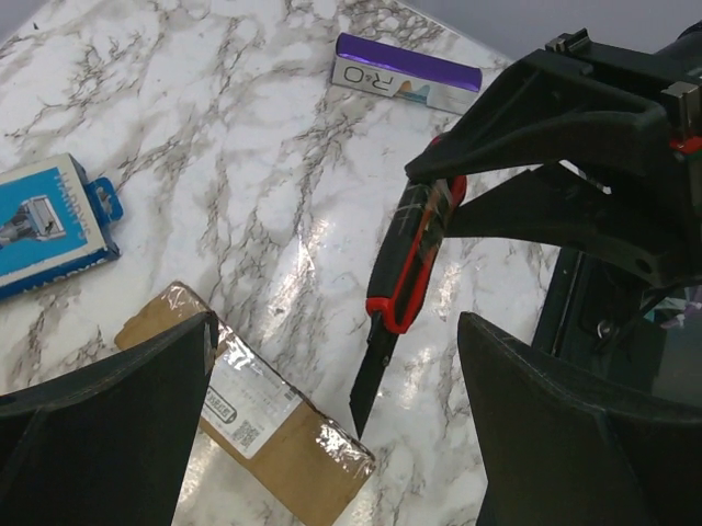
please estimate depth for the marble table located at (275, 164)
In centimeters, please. approx. 51.3 cm
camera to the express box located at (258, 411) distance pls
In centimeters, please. approx. 35.0 cm
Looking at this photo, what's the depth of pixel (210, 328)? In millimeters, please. approx. 143 mm
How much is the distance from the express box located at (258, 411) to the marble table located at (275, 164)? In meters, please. approx. 0.291 m
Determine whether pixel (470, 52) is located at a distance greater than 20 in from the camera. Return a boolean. true
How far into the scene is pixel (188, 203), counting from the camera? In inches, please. approx. 18.8 in
